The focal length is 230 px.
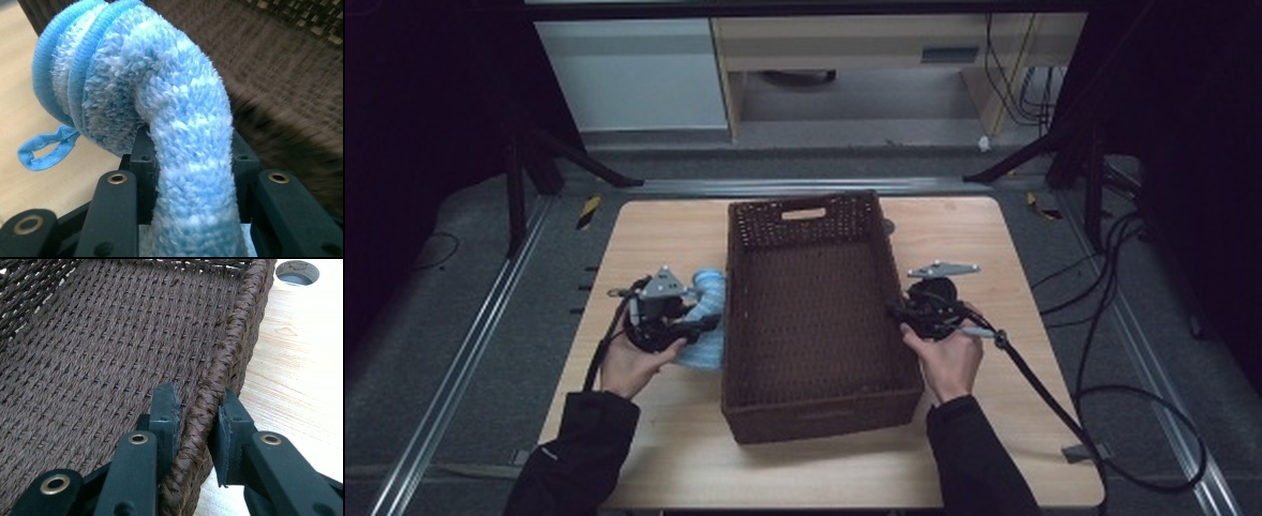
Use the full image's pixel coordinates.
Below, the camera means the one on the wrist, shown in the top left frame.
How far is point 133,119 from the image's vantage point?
0.306 ft

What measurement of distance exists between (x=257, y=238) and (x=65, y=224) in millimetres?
58

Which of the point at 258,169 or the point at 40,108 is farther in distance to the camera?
the point at 40,108

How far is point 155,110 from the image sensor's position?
0.079 m

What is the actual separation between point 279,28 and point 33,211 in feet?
1.063

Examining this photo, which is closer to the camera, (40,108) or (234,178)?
(234,178)

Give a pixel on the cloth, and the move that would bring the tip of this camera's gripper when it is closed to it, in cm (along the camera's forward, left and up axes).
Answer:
(186,123), offset (-3.9, 0.0, 0.9)

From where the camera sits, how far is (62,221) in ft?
0.210

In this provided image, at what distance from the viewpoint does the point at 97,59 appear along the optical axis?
0.257ft

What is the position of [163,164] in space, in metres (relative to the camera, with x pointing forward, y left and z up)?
(0.076, 0.003, -0.012)

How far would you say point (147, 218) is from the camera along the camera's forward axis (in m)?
0.078

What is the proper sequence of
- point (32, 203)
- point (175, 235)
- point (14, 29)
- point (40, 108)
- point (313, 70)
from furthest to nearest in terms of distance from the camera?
point (14, 29) → point (313, 70) → point (40, 108) → point (32, 203) → point (175, 235)

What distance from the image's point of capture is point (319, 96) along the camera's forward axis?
0.242 meters

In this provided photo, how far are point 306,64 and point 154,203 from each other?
261mm

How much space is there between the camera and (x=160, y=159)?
7.7cm

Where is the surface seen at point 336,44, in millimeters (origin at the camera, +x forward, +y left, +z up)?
(279, -192, 99)

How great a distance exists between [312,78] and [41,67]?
0.262 m

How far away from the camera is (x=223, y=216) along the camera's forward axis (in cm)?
6.9
